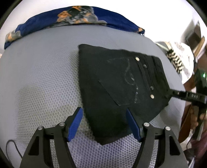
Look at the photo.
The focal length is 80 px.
How much farther the spot at [102, 25] is than the black pants at [119, 83] from the camera: 20.4 centimeters.
From where the picture was taken, the spot at [76, 35] is about 26.7 centimeters away.
From where the picture was taken, the spot at [93, 126] is about 13.2 centimeters away.
Depth-wise, of the spot at [161, 86] and the spot at [110, 43], the nearer is the spot at [161, 86].
The spot at [99, 40] sits 28.5 centimeters from the camera.
The spot at [82, 22] appears at a camera distance of 31.8 centimeters.
